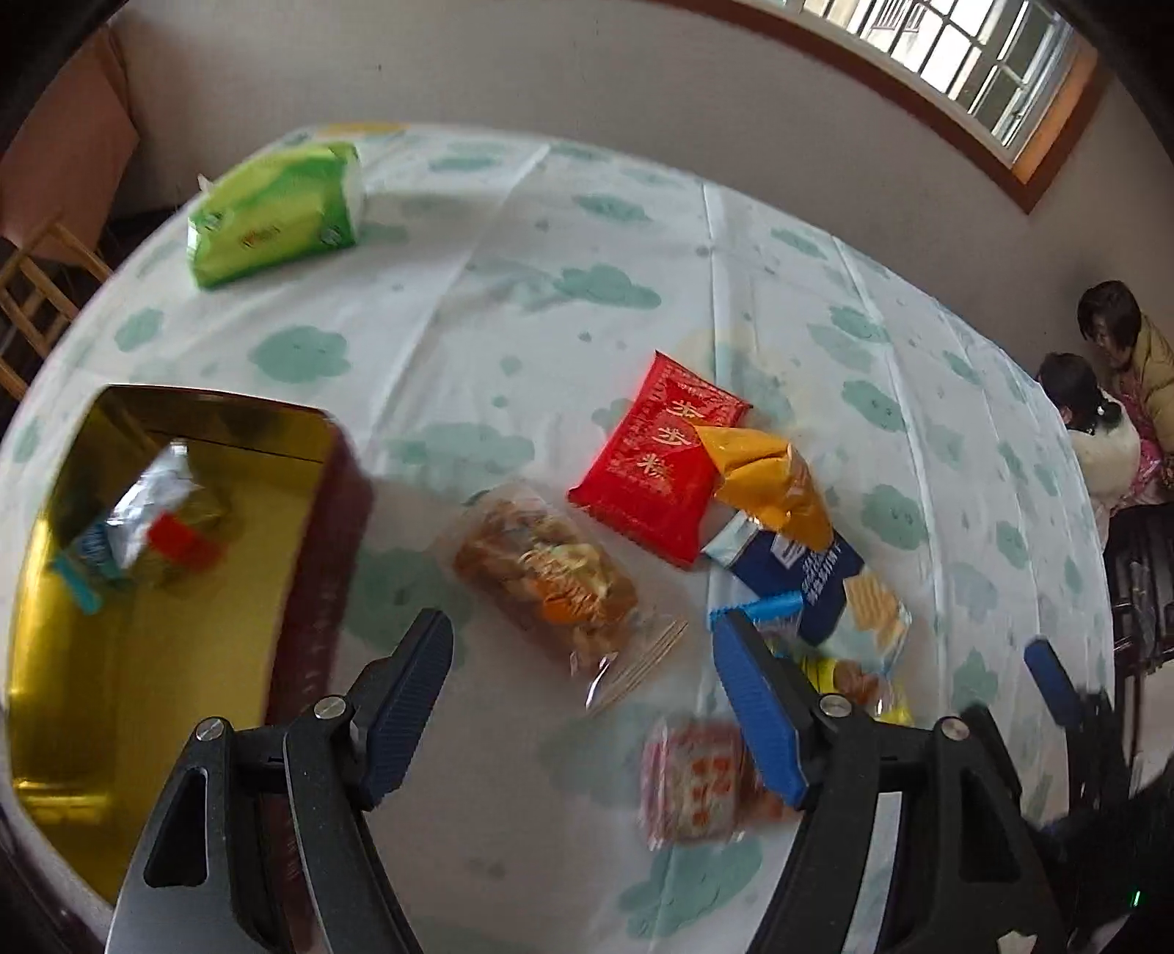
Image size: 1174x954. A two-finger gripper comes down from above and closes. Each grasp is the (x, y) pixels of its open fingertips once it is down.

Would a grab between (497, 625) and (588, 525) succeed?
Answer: Yes

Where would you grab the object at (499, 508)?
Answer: [[501, 640], [599, 525]]

